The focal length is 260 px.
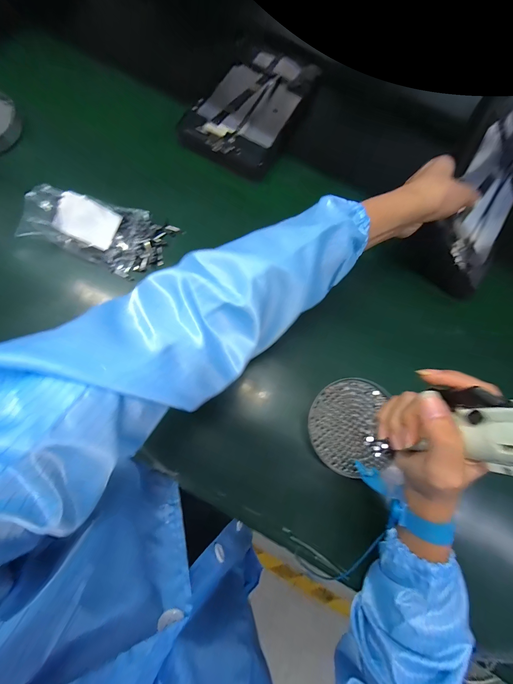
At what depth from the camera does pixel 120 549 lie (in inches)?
7.55

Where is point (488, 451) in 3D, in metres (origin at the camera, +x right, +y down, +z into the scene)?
(0.144, 0.068, 0.161)

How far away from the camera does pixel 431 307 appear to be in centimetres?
36.0

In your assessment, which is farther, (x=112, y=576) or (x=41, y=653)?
(x=112, y=576)

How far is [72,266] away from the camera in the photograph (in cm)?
62.8

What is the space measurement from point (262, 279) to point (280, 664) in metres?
1.214

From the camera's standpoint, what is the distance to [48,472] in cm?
12.2

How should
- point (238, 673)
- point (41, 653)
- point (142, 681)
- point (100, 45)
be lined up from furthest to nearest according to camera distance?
point (100, 45), point (238, 673), point (142, 681), point (41, 653)

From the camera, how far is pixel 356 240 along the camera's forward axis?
233 mm

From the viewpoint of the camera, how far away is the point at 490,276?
662 mm

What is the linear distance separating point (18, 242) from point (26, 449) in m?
0.598

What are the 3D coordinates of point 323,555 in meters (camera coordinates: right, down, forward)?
(0.076, 0.244, 0.296)

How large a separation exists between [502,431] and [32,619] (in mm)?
263

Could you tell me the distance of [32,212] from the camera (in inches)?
12.94

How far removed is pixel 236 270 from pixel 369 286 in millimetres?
275

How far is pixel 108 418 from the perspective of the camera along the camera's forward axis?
0.140 m

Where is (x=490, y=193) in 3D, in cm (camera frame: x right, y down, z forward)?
(32.1, -20.4, 35.5)

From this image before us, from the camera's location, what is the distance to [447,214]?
0.937ft

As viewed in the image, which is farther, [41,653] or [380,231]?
[380,231]

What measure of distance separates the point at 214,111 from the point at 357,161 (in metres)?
0.376

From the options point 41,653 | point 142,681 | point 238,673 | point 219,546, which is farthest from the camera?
point 219,546

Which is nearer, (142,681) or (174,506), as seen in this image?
(142,681)

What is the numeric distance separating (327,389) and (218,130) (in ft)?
1.404
